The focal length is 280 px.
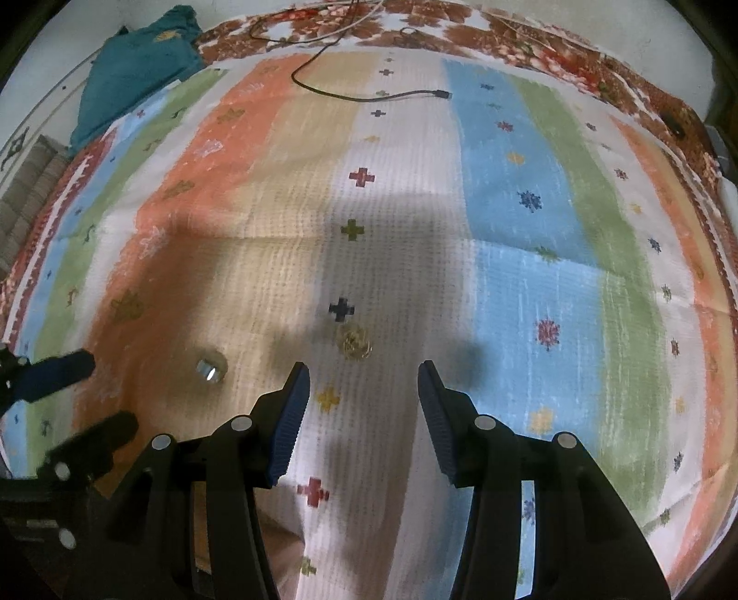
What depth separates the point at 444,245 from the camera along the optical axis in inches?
7.08

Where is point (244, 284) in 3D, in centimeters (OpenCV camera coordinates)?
(-8.6, -1.2, 18.5)

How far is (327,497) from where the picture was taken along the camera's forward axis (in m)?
0.13

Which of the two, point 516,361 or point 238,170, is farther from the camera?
point 238,170

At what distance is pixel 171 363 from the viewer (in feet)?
0.54

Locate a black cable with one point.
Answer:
[443, 94]

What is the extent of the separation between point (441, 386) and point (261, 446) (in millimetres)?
65

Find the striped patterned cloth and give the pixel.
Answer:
(530, 231)

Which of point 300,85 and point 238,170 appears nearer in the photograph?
point 238,170

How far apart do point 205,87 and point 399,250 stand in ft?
1.56

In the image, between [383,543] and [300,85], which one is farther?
[300,85]

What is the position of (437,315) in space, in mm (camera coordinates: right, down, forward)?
(41, 8, 167)

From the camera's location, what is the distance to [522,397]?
14.8 centimetres

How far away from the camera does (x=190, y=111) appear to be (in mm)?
295

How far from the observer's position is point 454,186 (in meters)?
0.21

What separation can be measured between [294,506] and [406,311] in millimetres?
137

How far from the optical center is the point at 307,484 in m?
0.14

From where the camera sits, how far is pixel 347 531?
122 mm

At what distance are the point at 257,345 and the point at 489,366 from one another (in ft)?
0.47
